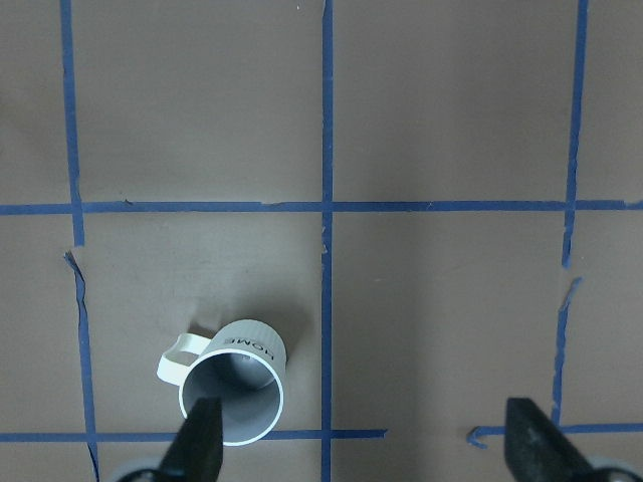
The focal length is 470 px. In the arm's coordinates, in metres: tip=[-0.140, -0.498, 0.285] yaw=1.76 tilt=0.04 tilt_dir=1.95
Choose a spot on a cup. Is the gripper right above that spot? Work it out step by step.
Cup: pixel (237, 367)
Where the gripper would land: (328, 268)
Error right in the picture ≈ -0.093 m
Error up in the picture ≈ -0.096 m
Picture right, in the arm's axes = (cos(yaw), sin(yaw)) = (cos(1.76), sin(1.76)) = (-0.188, 0.982)
Picture up, in the arm's axes = (-sin(yaw), cos(yaw)) = (-0.982, -0.188)
Move = error right × picture right + error up × picture up = -0.093 × (-0.188, 0.982) + (-0.096) × (-0.982, -0.188) = (0.112, -0.073) m
New position = tip + move = (-0.140, -0.498) + (0.112, -0.073) = (-0.028, -0.571) m
Length of the move = √(0.112² + (-0.073)²) = 0.134 m
Lined up (within 0.02 m)? 0.134 ≥ 0.02, so no
